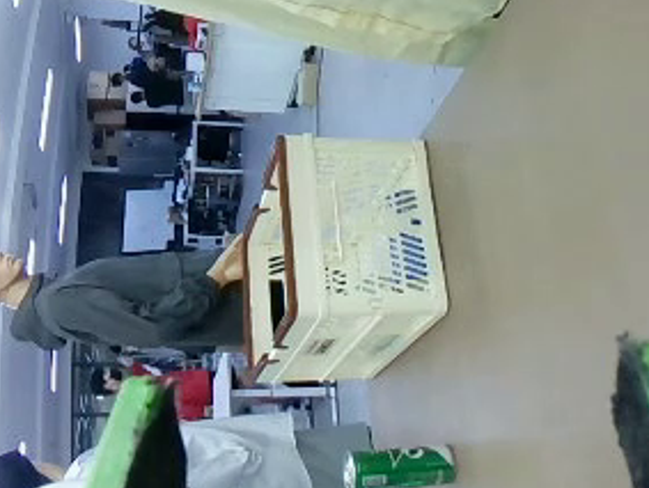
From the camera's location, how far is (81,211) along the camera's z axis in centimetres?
524.0

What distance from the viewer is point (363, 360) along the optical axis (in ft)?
3.567

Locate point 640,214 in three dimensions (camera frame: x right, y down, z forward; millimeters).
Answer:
(249, -21, 627)

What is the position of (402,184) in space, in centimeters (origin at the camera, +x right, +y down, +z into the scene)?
(9.3, -7.1, 100.3)

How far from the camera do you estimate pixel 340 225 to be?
960 mm

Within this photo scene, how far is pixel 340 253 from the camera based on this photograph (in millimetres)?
947

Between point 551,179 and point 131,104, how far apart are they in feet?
15.479

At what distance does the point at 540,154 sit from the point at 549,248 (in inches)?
3.82

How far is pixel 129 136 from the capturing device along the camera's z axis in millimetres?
5236

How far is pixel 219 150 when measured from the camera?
17.118 ft

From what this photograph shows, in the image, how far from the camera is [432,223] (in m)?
1.002

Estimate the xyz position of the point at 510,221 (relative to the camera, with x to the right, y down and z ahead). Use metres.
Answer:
(0.196, -0.023, 0.869)

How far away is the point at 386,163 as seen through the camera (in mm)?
1009

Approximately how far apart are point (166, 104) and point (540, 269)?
464.0 cm

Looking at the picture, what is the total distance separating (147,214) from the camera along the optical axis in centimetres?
526.1
